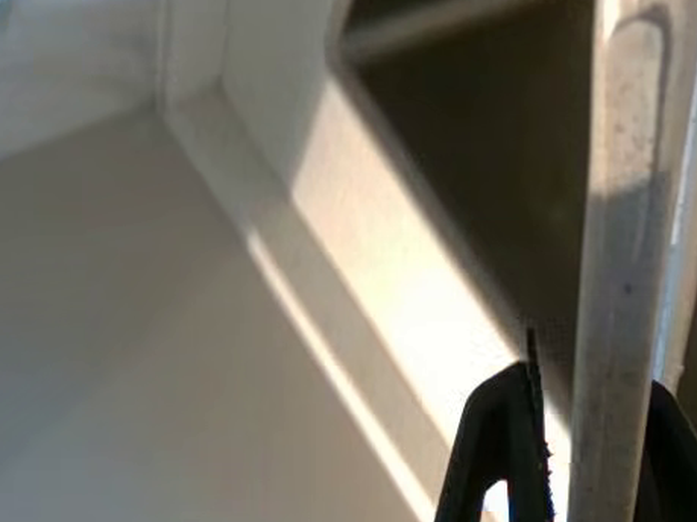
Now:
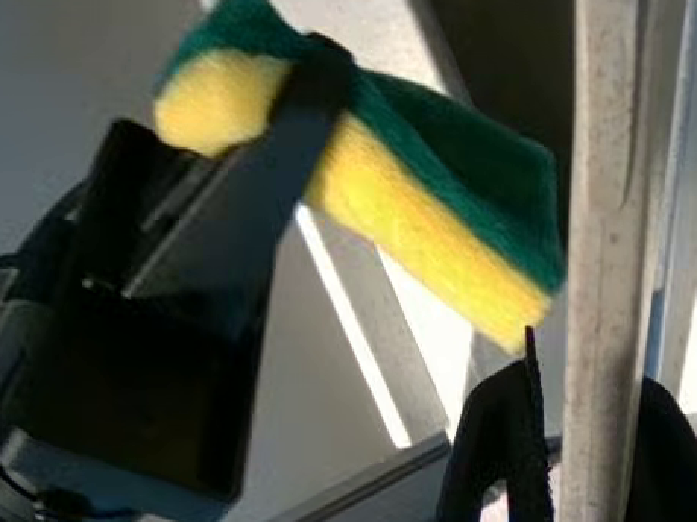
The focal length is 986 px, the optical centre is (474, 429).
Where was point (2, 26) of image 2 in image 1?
[123, 420]
